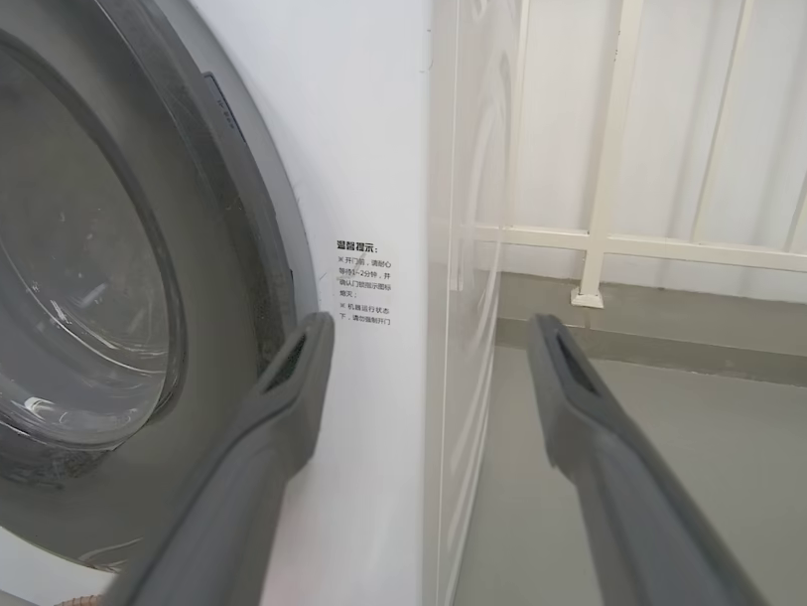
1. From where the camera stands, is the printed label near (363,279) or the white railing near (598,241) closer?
The printed label
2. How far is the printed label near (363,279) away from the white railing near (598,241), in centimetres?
Approx. 96.8 centimetres
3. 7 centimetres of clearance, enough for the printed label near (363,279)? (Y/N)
Y
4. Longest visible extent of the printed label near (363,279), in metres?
Approx. 0.046 metres
